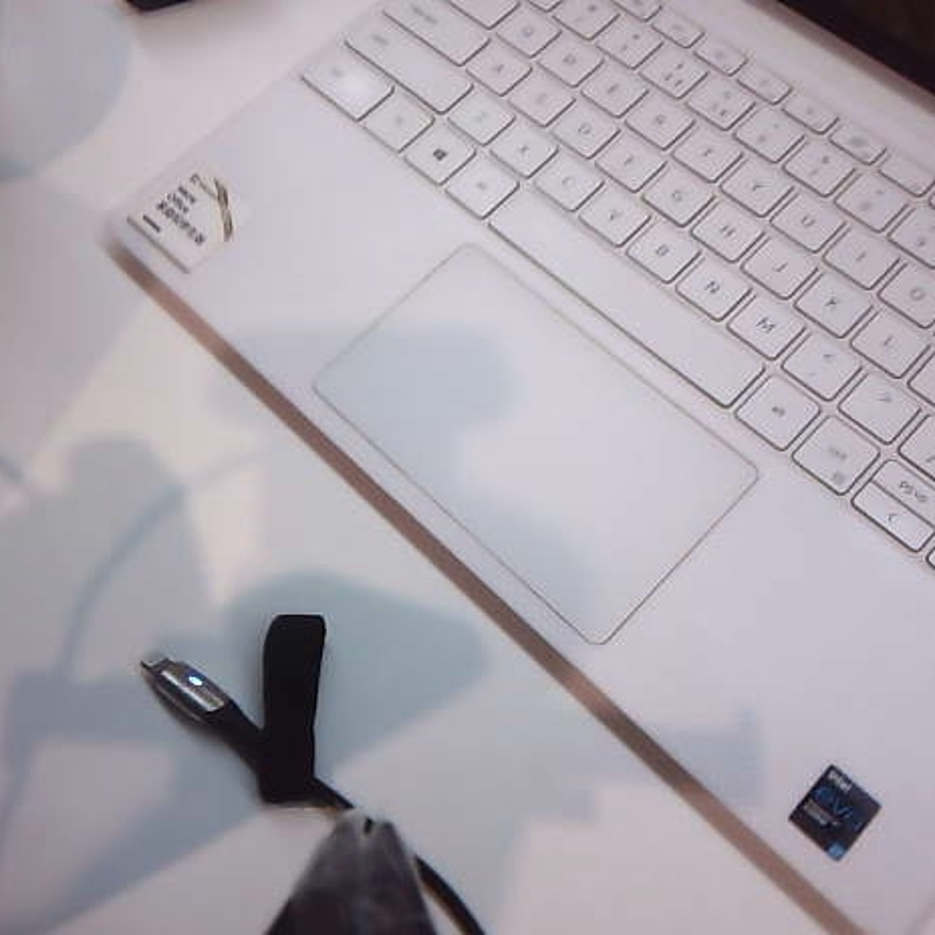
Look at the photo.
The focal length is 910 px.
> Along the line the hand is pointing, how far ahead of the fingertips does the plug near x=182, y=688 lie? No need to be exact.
11 cm
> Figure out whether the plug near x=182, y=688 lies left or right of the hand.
left
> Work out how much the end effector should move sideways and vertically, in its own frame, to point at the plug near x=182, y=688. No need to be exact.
left 6 cm / down 9 cm
